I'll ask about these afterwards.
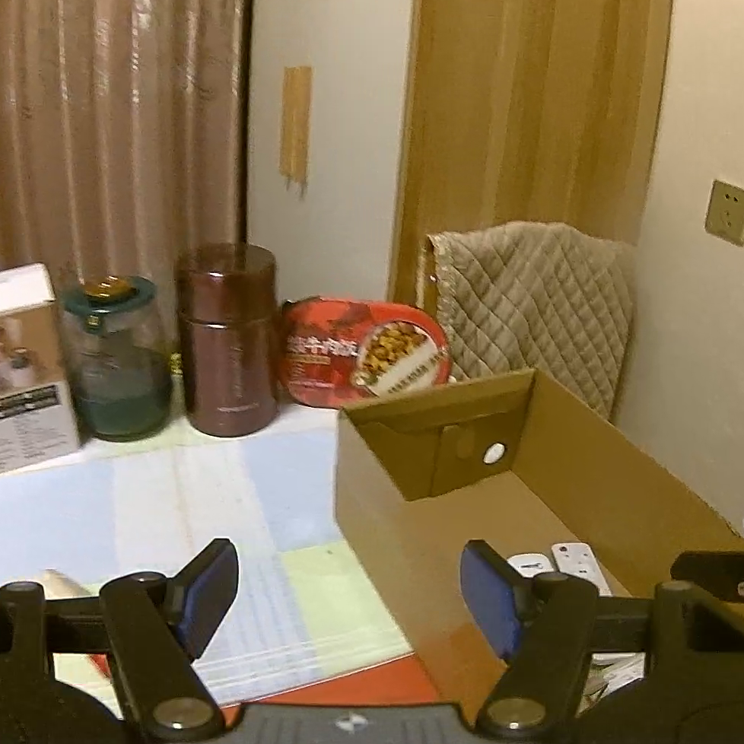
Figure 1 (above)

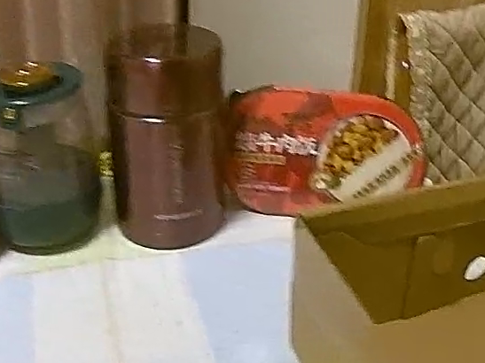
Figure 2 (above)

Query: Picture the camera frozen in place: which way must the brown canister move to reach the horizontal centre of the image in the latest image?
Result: right
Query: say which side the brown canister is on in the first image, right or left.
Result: left
